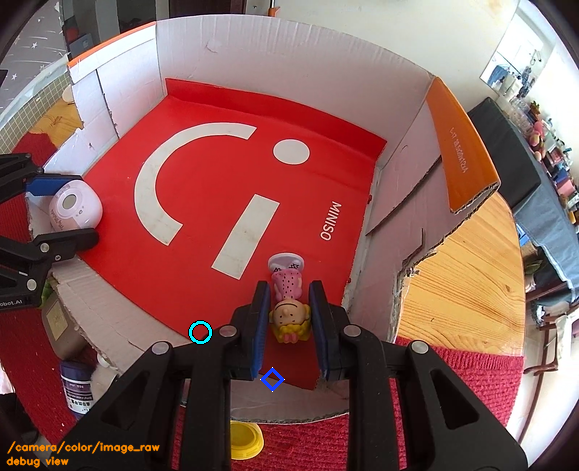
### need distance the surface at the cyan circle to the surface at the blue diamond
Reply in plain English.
Straight line: 4.9 cm.

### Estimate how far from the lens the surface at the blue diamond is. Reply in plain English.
10.2 cm.

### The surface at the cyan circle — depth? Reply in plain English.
Looks like 11.3 cm.

